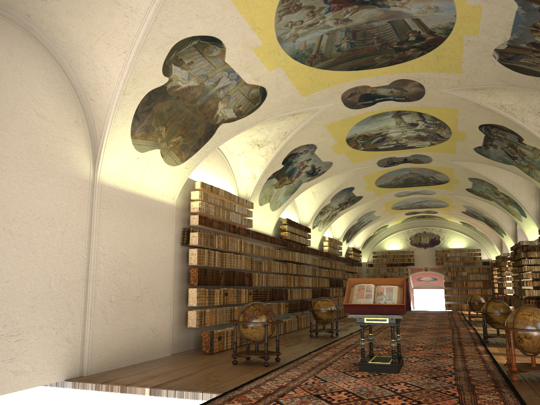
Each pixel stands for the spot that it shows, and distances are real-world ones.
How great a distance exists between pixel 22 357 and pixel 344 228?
25104 mm

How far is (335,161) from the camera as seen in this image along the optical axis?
1959 centimetres

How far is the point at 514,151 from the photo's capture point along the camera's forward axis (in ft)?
52.2

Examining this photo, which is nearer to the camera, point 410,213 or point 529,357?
point 529,357

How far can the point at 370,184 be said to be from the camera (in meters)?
25.0

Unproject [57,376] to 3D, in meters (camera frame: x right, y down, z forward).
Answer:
(-4.05, 3.13, 8.90)

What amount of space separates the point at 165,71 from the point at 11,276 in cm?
505

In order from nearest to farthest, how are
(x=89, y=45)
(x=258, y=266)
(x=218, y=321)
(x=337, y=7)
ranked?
(x=89, y=45) → (x=337, y=7) → (x=218, y=321) → (x=258, y=266)

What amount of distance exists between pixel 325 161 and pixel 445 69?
763 cm

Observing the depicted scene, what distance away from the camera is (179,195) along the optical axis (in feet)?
44.1

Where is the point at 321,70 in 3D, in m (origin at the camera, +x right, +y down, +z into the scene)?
(1.35, -3.70, 12.26)

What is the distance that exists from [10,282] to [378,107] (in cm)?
1152

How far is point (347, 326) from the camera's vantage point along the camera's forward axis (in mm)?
21966

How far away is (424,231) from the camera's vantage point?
3928cm

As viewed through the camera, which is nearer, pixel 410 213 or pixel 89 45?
pixel 89 45

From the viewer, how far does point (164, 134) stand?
11.5 m

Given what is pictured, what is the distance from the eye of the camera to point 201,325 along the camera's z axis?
42.4ft

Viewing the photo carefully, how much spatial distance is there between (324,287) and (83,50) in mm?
22398

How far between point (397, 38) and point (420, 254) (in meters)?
30.8

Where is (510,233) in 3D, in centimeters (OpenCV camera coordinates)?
(1453, 133, 2822)

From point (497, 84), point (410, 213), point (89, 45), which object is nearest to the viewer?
point (89, 45)

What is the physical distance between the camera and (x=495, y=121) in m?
14.3

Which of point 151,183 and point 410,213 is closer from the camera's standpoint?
point 151,183
